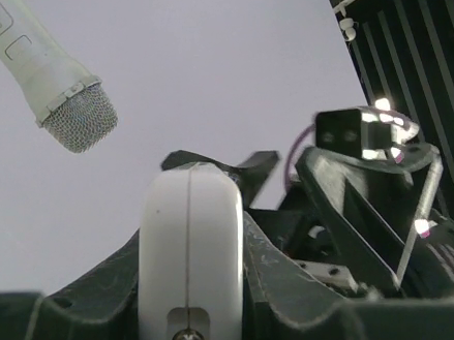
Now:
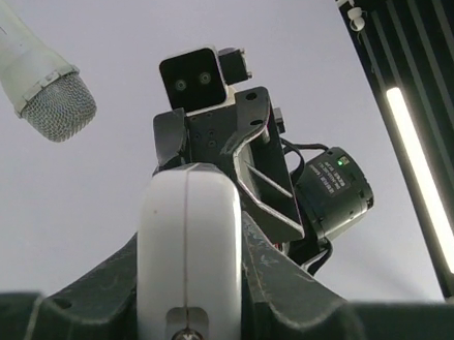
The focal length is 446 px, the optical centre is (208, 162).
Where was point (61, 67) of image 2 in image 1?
[85, 78]
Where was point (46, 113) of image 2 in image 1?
[69, 124]
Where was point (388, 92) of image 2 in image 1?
[376, 103]
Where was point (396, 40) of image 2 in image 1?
[386, 52]
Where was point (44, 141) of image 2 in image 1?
[41, 143]
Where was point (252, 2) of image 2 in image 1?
[253, 11]
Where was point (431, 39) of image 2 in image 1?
[421, 52]
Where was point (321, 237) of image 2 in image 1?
hidden
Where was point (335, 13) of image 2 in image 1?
[334, 26]
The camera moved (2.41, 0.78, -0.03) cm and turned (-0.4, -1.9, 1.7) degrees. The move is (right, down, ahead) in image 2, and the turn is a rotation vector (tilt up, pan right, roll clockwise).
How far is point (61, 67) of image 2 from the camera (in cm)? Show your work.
Same point in image 1: (85, 78)
Lens distortion: small
Without the rotation = (85, 78) rotated by (0.4, 1.9, -1.7) degrees = (98, 79)
Shift in x = 98 - 61 = 37 px
Pixels from centre = 98 - 208 = -110 px
Depth = (focal length * move right - pixels from centre * move ahead) / shift = (446 * 2.41 - (-110) * (-0.03)) / 37 = (1074.86 - 3.3) / 37 = 1071.56 / 37 = 29.0 cm
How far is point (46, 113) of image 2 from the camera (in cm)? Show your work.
Same point in image 1: (69, 124)
Lens distortion: small
Without the rotation = (69, 124) rotated by (0.4, 1.9, -1.7) degrees = (84, 125)
Shift in x = 84 - 46 = 38 px
Pixels from centre = 84 - 208 = -124 px
Depth = (focal length * move right - pixels from centre * move ahead) / shift = (446 * 2.41 - (-124) * (-0.03)) / 38 = (1074.86 - 3.72) / 38 = 1071.14 / 38 = 28.2 cm
